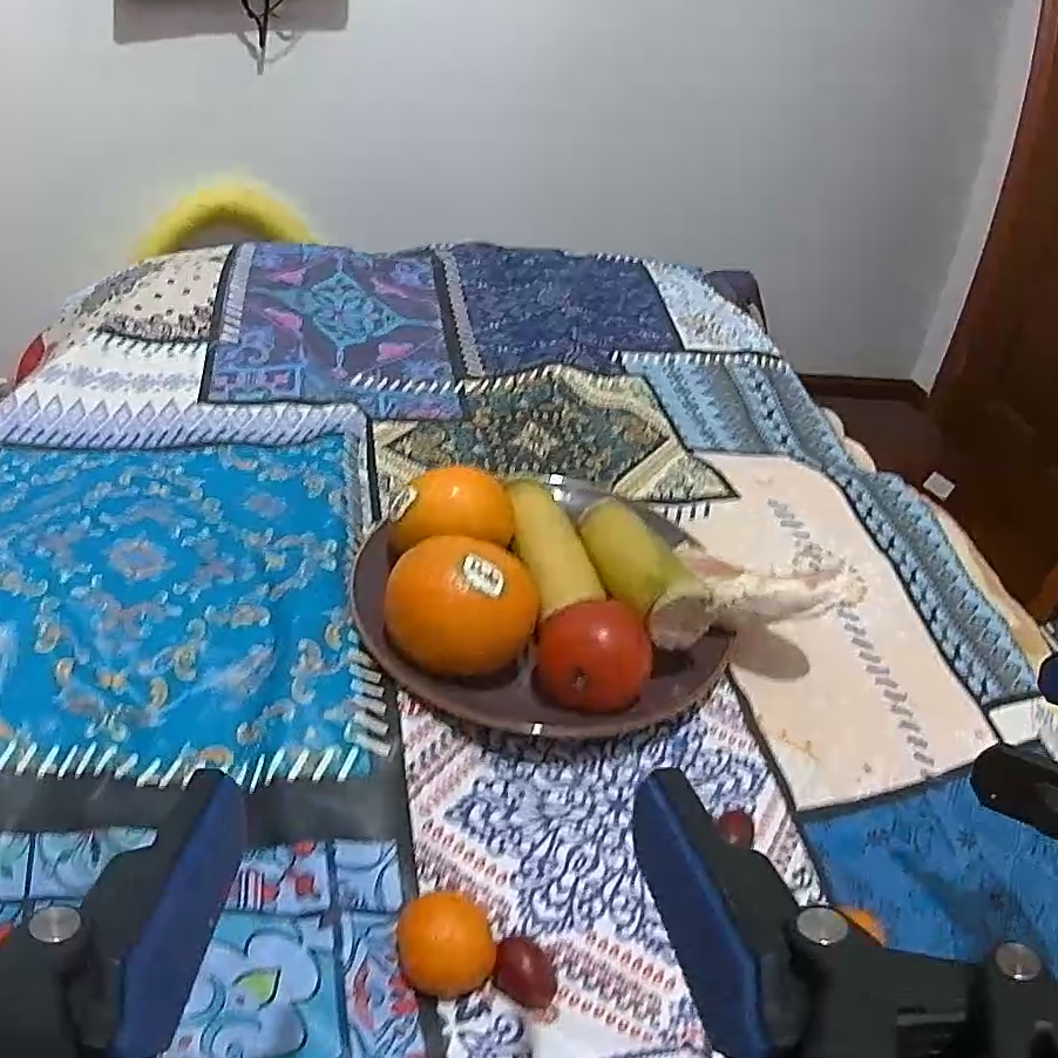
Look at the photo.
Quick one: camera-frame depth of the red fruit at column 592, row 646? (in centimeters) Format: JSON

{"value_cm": 28.9}

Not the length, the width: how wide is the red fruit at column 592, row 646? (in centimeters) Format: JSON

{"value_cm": 4.9}

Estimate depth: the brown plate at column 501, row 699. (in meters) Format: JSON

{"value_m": 0.312}

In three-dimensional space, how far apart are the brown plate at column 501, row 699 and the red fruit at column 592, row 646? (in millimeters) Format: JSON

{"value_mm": 49}

